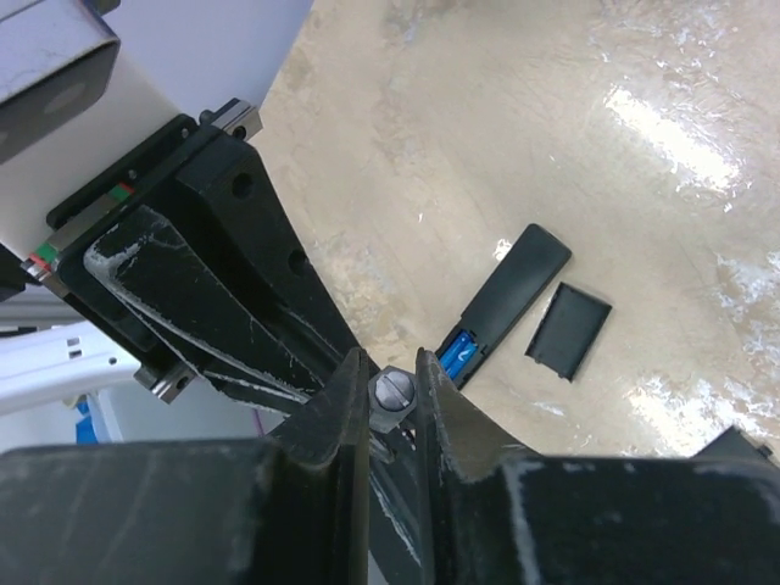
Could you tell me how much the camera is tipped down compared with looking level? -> Approximately 50 degrees.
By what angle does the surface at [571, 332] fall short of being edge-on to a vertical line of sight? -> Approximately 87 degrees.
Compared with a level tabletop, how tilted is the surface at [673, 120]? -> Approximately 0 degrees.
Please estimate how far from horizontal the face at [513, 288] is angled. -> Approximately 0 degrees.
